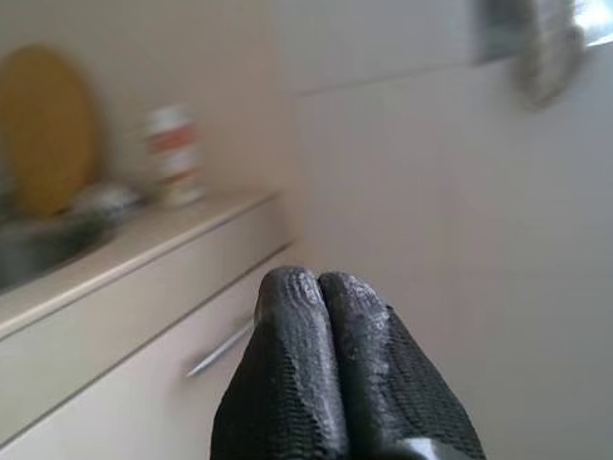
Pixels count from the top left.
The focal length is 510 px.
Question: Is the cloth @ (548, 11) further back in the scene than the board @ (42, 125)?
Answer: no

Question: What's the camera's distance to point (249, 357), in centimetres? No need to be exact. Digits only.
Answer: 7

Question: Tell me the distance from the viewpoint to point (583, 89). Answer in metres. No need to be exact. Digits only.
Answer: 0.53

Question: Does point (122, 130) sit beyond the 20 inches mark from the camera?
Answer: yes

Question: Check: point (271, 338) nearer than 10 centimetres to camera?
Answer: yes

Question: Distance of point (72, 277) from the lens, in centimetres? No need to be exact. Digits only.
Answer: 45

